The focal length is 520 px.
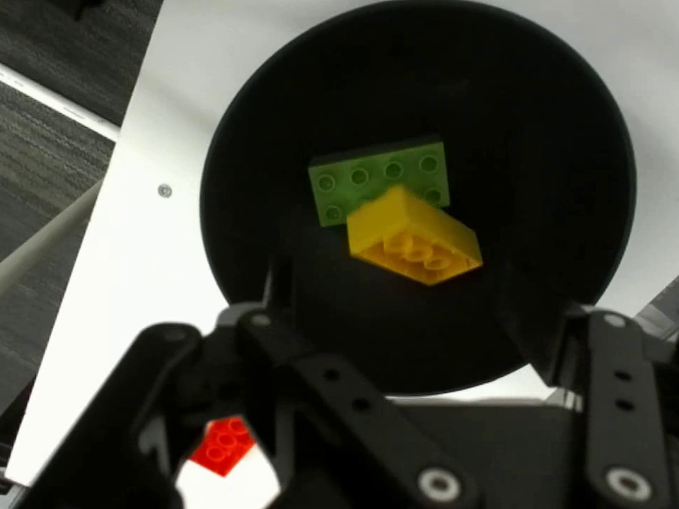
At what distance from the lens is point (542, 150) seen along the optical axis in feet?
0.771

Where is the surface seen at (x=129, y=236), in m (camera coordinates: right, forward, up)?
(-0.124, 0.298, 0.011)

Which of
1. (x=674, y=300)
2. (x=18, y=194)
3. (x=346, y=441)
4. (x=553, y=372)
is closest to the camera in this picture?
(x=346, y=441)

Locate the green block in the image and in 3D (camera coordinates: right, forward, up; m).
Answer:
[369,182], at (0.014, 0.249, 0.034)

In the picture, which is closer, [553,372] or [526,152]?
[553,372]

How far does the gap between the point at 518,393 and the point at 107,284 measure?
10.50 inches

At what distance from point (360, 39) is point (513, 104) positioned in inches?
2.96

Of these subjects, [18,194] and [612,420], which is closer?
[612,420]

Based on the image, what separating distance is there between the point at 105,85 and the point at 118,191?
3.045ft

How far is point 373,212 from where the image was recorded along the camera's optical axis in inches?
9.52

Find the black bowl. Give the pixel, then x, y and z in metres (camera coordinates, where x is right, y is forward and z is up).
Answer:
[507, 113], at (0.074, 0.237, 0.063)

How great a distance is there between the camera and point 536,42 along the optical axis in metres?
0.183

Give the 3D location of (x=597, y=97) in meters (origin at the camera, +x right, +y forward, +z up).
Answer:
(0.090, 0.189, 0.055)

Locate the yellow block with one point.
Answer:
[415, 236]

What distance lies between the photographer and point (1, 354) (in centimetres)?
146.4

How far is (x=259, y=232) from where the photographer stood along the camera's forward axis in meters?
0.248

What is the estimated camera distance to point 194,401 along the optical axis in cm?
11.0

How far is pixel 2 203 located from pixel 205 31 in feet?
4.089

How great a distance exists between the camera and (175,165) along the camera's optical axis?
27.6 cm

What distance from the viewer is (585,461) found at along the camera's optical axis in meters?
0.074
